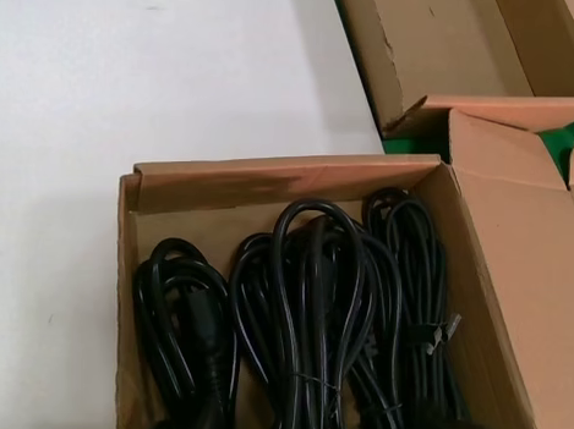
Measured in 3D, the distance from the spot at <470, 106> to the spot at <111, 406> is 29 cm.
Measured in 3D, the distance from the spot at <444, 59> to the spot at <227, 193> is 25 cm.
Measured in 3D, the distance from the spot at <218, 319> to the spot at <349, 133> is 17 cm.
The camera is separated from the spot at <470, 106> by 33 cm.
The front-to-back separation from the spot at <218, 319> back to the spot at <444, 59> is 17 cm.
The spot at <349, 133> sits 34 cm from the camera.
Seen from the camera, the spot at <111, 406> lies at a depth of 23 cm.
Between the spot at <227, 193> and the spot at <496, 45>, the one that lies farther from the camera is the spot at <496, 45>.
